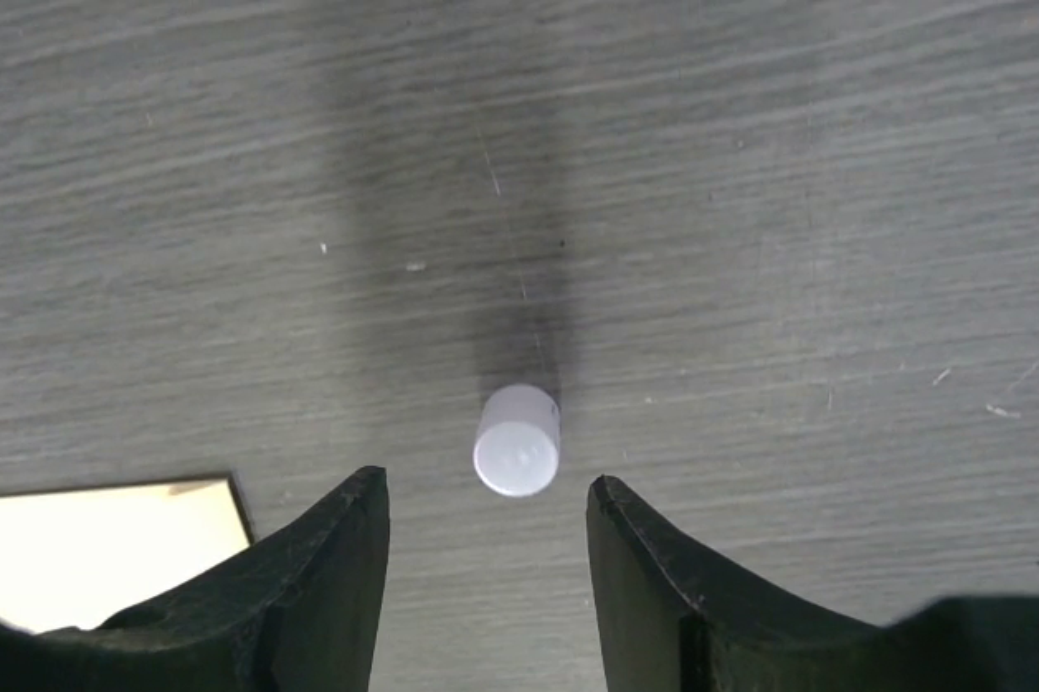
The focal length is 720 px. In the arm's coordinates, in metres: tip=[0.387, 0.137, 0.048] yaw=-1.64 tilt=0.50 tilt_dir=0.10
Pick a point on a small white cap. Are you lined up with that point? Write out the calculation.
Small white cap: pixel (516, 445)
Spot straight below the gripper: (491, 463)
Offset right in the picture: about 0.006 m
Offset up in the picture: about 0.005 m
Picture right, in the arm's axes = (cos(yaw), sin(yaw)) = (cos(-1.64), sin(-1.64)) = (-0.069, -0.998)
Picture up, in the arm's axes = (-sin(yaw), cos(yaw)) = (0.998, -0.069)
Move = offset right * picture right + offset up * picture up = 0.006 * (-0.069, -0.998) + 0.005 * (0.998, -0.069) = (0.005, -0.006) m
New position = tip + move = (0.387, 0.137) + (0.005, -0.006) = (0.392, 0.131) m
Distance to move = sqrt(0.005^2 + (-0.006)^2) = 0.008 m
Lined up (within 0.02 m)? 0.008 < 0.02, so yes
